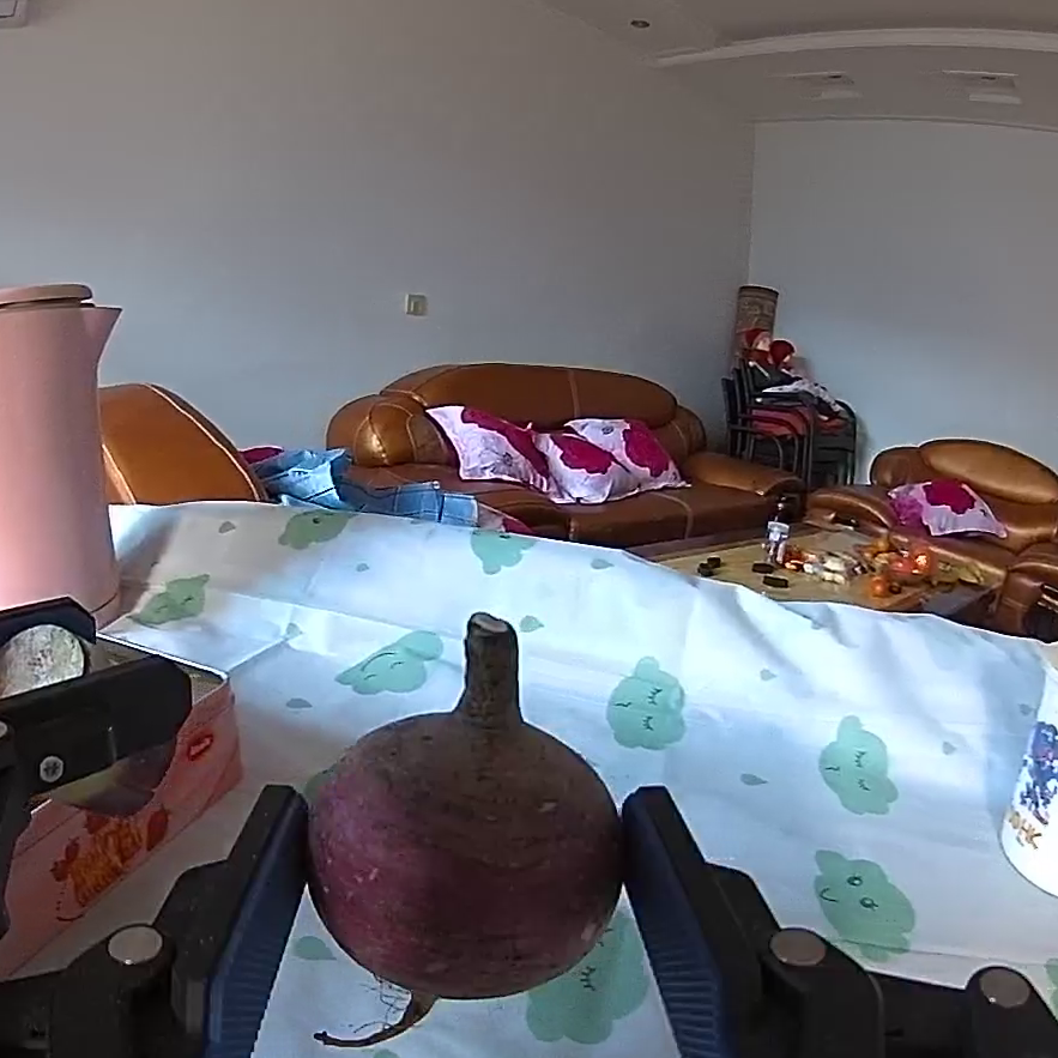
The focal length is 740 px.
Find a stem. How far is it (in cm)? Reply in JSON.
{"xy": [488, 703], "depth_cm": 10.9}
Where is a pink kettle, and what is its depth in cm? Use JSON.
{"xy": [16, 525], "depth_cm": 39.5}
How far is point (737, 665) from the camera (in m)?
0.391
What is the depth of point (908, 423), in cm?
355.2
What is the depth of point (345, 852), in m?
0.101
